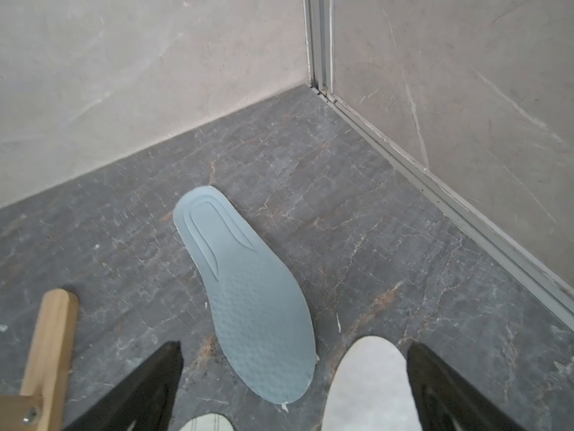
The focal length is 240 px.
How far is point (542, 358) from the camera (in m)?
0.179
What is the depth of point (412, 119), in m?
0.332
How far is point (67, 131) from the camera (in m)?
0.362
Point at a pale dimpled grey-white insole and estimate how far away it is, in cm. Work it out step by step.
Pixel: (261, 315)
Opposite edges: (212, 187), (292, 401)
Apparent size = sqrt((292 - 212)**2 + (401 - 187)**2) = 228 px
Real size ~ 23.3 cm
Distance from the camera = focal length * real size / apparent size = 240 * 23.3 / 228 = 24.5 cm
